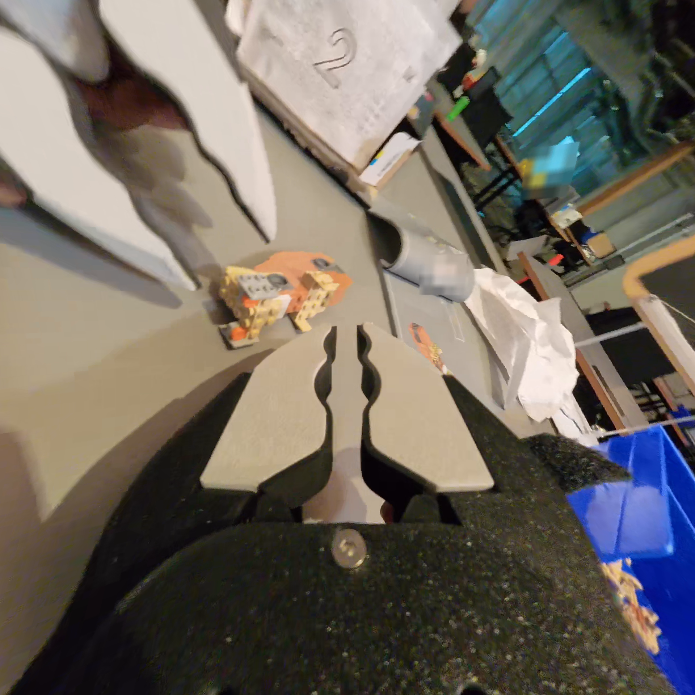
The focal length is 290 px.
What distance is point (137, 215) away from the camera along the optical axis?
0.108 metres

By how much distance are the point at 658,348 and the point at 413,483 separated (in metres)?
2.830

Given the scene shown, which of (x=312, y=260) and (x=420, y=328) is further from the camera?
(x=420, y=328)

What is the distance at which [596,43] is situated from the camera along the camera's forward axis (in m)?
4.685

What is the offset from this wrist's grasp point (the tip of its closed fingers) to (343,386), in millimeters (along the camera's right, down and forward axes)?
(-3, 36, 55)

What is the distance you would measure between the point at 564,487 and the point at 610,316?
127.05 inches

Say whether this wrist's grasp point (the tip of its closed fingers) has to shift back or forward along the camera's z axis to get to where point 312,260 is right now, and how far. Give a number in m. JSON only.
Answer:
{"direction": "forward", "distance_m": 0.061}

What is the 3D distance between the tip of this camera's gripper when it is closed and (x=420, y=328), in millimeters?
163

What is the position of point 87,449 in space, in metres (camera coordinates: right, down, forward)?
(-0.095, 0.037, 0.107)

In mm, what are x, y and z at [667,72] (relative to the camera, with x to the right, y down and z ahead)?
(4660, -4002, 4244)

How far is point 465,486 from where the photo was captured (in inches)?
2.50

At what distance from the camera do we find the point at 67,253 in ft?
0.427

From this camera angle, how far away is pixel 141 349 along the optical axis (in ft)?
0.434

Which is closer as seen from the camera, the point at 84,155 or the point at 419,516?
the point at 419,516

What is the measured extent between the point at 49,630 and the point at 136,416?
0.065m

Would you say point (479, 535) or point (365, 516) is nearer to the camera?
point (479, 535)

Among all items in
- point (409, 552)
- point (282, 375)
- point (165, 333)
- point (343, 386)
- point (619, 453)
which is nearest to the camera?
point (409, 552)

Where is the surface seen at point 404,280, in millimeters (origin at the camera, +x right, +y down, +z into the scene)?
(61, -72, 312)

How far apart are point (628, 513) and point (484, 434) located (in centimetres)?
21.2

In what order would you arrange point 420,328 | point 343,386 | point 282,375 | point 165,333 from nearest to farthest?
point 282,375
point 165,333
point 343,386
point 420,328

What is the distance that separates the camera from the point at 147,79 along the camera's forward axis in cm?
10.1

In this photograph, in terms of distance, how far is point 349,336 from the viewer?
0.224 meters

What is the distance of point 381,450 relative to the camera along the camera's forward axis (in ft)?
0.233

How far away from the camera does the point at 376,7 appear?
10.32 inches

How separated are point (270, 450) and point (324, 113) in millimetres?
361

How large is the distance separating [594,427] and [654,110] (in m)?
7.403

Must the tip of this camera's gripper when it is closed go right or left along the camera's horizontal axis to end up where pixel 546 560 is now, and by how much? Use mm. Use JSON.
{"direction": "right", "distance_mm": 35}
